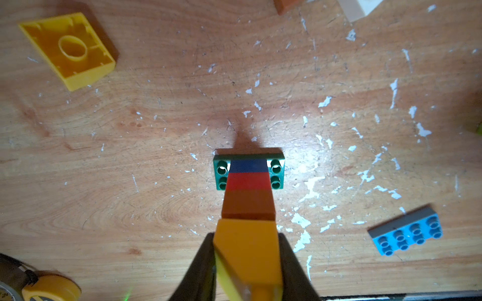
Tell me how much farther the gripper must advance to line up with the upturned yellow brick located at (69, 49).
About 6.3 centimetres along the axis.

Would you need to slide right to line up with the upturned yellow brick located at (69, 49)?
No.

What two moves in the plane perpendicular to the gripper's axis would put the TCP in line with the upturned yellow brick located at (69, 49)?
Move 11.5 centimetres to the left and 9.1 centimetres up.

